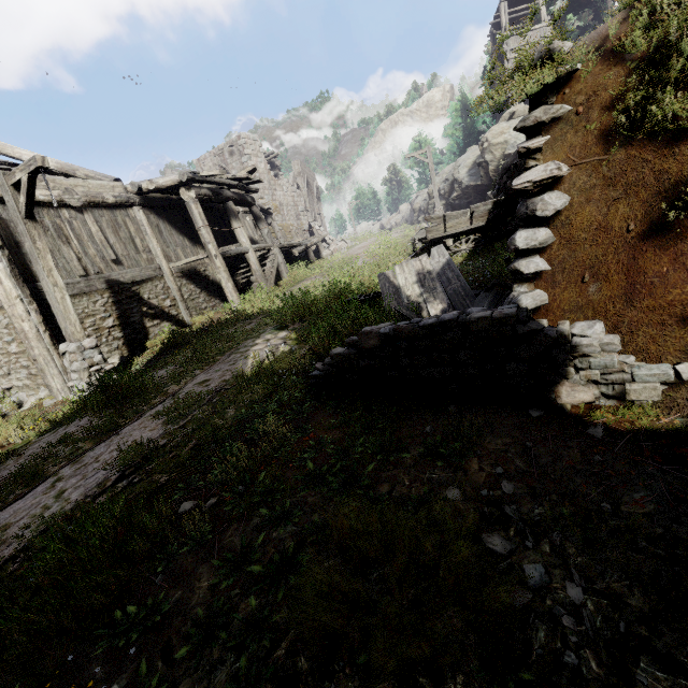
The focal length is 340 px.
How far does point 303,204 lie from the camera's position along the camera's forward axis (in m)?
32.2

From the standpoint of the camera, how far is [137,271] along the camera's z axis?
11.4 meters

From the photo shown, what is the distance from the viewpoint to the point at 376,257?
14.2m

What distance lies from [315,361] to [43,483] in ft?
12.8

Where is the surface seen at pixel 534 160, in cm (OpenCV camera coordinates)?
(176, -169, 318)

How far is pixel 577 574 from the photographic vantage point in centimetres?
183

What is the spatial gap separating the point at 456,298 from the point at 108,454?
18.1 ft

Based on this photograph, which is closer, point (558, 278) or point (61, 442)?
point (558, 278)

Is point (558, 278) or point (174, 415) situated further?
point (174, 415)

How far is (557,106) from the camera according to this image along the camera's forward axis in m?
2.92

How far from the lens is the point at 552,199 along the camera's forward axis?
3.06m

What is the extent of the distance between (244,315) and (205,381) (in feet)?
14.9

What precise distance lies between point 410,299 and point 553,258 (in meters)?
3.09

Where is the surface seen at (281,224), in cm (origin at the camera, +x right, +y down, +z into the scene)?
(-535, -1020, 2928)

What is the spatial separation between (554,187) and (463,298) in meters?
2.54

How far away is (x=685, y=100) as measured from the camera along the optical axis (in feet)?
8.29

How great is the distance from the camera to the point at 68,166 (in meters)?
11.8

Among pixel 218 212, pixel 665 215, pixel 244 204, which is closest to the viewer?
pixel 665 215

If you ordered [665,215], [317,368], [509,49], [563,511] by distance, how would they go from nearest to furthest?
[563,511], [665,215], [317,368], [509,49]

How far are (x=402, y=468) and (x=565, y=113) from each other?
337cm

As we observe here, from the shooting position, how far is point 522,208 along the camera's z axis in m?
3.27

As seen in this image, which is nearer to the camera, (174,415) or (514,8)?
(174,415)

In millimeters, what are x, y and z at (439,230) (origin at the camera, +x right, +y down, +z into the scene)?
(3079, -3670, 11133)
